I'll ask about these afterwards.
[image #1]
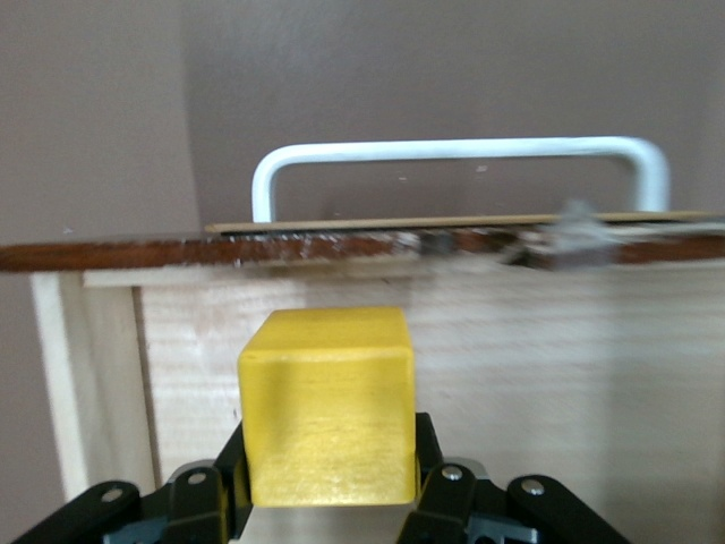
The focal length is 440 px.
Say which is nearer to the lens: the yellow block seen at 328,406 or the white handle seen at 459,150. The yellow block
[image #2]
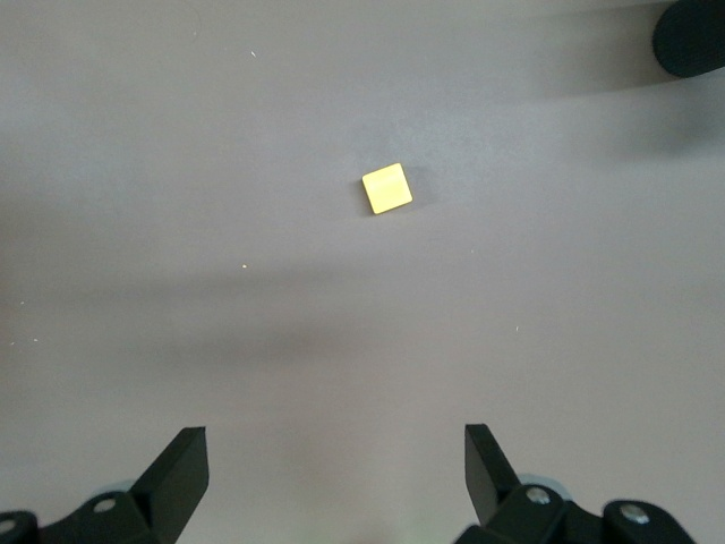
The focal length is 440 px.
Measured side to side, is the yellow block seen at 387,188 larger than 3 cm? Yes
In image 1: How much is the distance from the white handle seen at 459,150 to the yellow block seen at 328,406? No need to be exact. 11 cm
